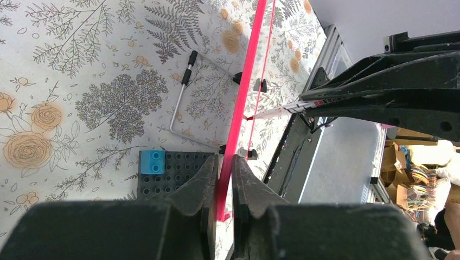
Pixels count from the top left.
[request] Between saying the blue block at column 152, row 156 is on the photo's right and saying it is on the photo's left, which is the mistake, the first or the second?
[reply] The first.
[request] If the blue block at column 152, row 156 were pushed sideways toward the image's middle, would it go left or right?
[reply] Right.
